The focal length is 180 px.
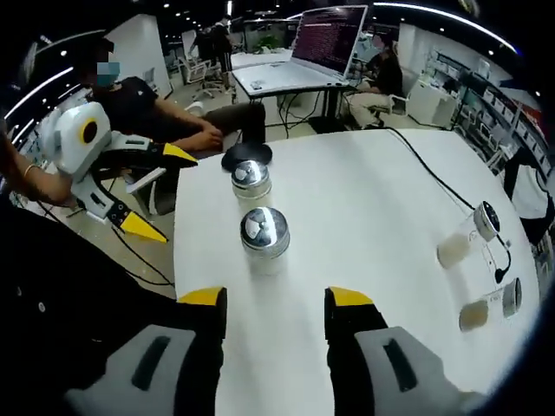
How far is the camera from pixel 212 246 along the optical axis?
251 millimetres

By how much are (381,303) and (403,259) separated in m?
0.080

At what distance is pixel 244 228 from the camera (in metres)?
0.163

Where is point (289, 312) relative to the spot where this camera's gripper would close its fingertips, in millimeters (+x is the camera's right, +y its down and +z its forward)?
(6, 70, 65)

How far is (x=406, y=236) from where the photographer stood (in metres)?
0.241

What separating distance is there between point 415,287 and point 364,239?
11.5 cm

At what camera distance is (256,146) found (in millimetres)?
352

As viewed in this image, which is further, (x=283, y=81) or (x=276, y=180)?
(x=283, y=81)

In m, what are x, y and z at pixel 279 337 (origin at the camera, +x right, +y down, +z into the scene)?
(0.005, 0.151, 0.173)

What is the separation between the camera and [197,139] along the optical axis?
60.6 cm

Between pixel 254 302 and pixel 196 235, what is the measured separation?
0.136 m

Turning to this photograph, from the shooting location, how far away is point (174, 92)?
367.1cm

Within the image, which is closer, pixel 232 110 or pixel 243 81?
pixel 243 81

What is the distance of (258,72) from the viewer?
0.457 m

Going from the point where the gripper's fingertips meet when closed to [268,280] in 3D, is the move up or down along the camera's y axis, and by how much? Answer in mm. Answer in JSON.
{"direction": "down", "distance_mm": 37}

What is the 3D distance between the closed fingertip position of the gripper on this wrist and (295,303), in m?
0.095

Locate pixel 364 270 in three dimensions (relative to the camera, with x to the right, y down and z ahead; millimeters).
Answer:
(122, 86, 217)

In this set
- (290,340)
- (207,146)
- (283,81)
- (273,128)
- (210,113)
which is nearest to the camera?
(290,340)

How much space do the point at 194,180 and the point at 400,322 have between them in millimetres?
425

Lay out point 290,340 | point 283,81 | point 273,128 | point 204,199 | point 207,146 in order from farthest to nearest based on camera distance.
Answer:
point 273,128, point 207,146, point 283,81, point 204,199, point 290,340

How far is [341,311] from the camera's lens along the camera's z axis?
7.7 cm

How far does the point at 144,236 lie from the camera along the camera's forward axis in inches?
5.53

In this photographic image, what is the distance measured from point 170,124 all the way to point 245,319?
2.797 feet

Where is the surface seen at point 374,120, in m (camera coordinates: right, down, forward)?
(1.064, -0.942, 1.587)

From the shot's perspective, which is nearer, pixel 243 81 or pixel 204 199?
pixel 204 199

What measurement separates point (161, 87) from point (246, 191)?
15.234 feet

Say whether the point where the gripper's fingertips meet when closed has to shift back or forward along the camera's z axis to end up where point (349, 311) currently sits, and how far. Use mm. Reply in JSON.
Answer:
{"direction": "back", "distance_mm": 53}
